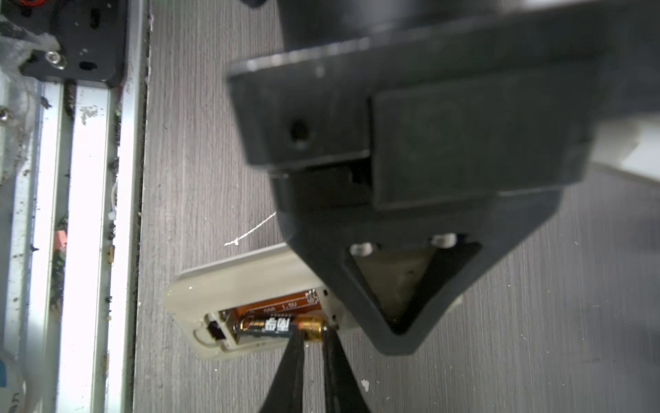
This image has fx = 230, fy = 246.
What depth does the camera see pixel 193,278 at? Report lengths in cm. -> 10.1
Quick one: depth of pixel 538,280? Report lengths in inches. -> 11.1
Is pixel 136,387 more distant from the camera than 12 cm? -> yes
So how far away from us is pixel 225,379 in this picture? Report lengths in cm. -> 19.1
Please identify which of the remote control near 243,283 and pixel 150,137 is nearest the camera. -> remote control near 243,283
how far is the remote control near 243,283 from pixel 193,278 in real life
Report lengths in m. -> 0.024
